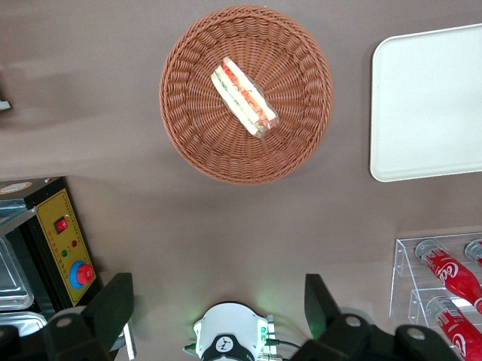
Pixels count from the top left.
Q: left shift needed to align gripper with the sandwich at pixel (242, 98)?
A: No
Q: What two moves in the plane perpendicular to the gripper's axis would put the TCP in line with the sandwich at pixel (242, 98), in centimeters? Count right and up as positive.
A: (1.4, 13.4)
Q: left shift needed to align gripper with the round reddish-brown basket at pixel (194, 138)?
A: Yes
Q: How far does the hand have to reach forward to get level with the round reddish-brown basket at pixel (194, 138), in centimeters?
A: 40.7
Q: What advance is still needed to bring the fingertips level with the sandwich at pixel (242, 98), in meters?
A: 0.312
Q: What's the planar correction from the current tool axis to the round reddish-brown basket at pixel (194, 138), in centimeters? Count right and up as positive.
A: (-7.7, 7.3)
